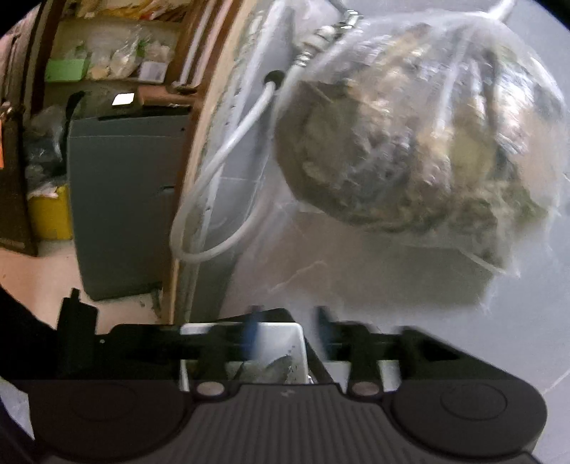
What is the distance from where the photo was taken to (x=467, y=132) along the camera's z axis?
0.423 feet

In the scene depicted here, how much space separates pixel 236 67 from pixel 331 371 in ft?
1.826

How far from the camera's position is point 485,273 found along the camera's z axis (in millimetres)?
233

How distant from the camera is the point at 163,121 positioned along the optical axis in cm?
72.4

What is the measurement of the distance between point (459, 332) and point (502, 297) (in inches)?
2.63

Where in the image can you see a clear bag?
[420,142]

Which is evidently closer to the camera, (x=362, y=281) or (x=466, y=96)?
(x=466, y=96)

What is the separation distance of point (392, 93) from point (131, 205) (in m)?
0.930

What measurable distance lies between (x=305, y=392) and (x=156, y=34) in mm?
1765

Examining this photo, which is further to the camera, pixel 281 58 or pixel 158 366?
pixel 281 58

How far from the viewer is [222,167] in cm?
54.7

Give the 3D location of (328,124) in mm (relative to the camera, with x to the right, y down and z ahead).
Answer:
(31, -89, 180)

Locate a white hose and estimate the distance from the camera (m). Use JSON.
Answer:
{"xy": [224, 151], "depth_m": 0.399}

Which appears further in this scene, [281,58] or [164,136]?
[164,136]

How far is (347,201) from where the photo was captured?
0.659ft

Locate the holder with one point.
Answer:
(277,339)

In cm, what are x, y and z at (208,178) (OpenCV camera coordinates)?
(-12.2, -10.8, 40.2)

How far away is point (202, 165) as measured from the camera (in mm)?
502

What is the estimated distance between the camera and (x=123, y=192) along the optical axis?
79.6cm

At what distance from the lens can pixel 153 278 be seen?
107.7cm
